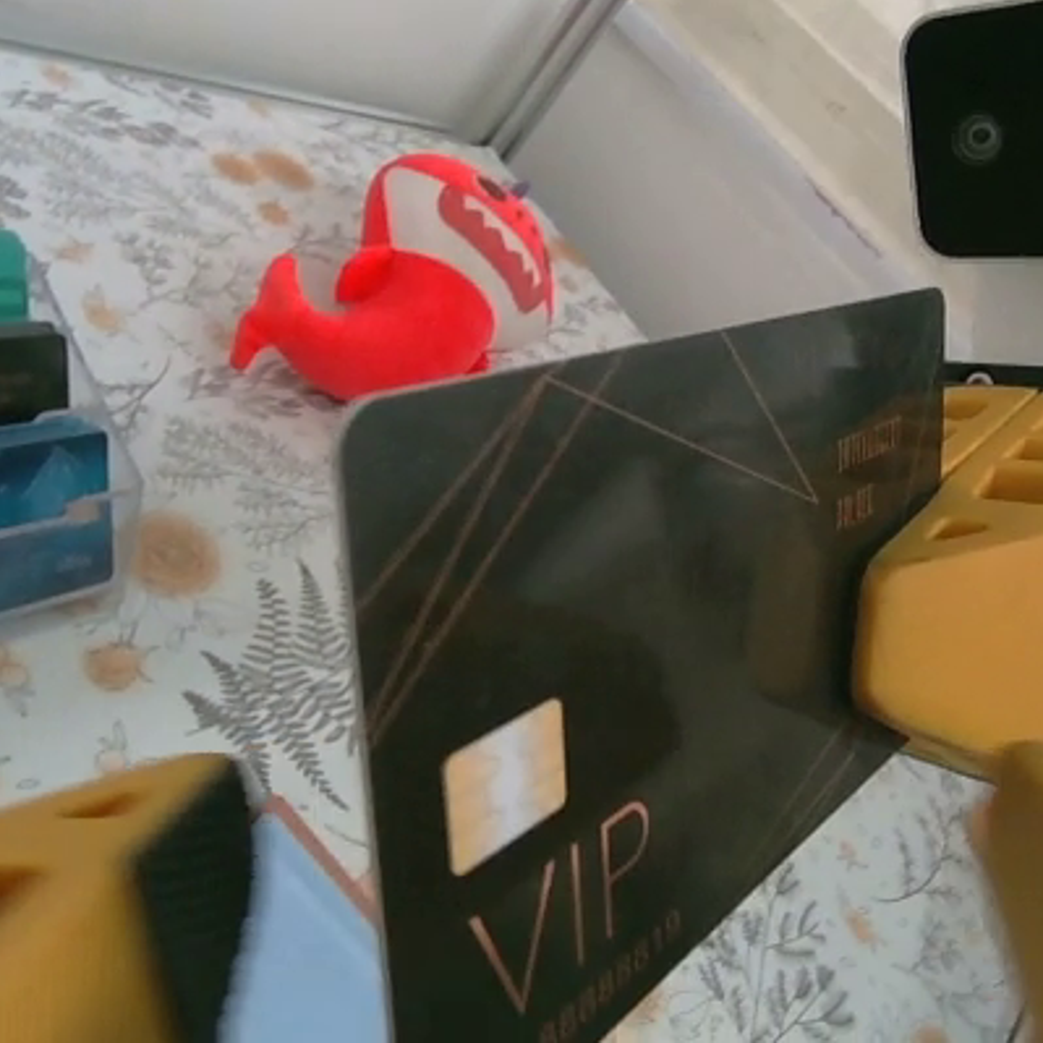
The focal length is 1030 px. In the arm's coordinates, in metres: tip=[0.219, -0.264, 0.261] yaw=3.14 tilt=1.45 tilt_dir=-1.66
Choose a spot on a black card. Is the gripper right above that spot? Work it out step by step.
Black card: at (607, 704)
Going straight down, the gripper lands at: (616, 799)
Gap right in the image ≈ -0.012 m
Gap up in the image ≈ -0.007 m, after correcting for the viewing angle (in raw pixels, the point is above the landing spot)
Image right, in the arm's axes = (cos(yaw), sin(yaw)) = (cos(3.14), sin(3.14)) = (-1.000, 0.002)
Image up, in the arm's axes = (-sin(yaw), cos(yaw)) = (-0.002, -1.000)
Move = gap right × image right + gap up × image up = -0.012 × (-1.000, 0.002) + (-0.007) × (-0.002, -1.000) = (0.012, 0.007) m
New position = tip + move = (0.219, -0.264) + (0.012, 0.007) = (0.231, -0.257) m
Distance to move = √(0.012² + 0.007²) = 0.014 m
Lined up (within 0.02 m)? 0.014 < 0.02, so yes
